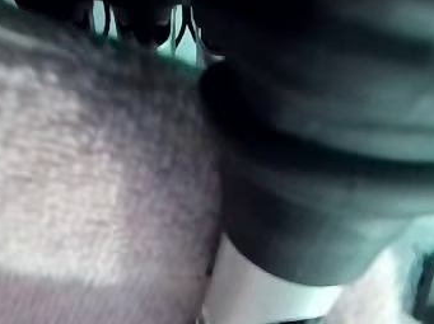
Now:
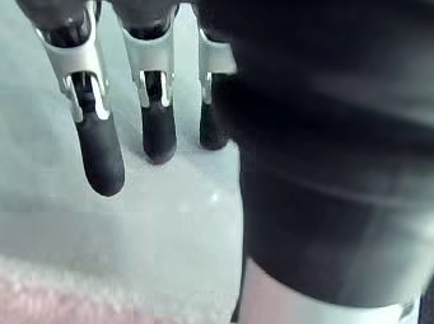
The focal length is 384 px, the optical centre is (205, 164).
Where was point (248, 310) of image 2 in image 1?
moved
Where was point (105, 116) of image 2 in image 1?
hidden
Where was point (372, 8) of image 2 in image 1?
on the gripper
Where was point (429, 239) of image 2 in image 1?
on the gripper
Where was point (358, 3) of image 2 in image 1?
on the gripper
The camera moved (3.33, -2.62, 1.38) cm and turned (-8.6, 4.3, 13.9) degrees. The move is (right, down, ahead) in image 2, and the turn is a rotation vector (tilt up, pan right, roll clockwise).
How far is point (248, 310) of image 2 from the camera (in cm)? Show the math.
Match in image 1: it moved, so can't triangulate
Estimated depth ≈ 7.2 cm
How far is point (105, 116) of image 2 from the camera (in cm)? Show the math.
Match in image 1: hidden, so can't triangulate
Estimated depth ≈ 14.7 cm
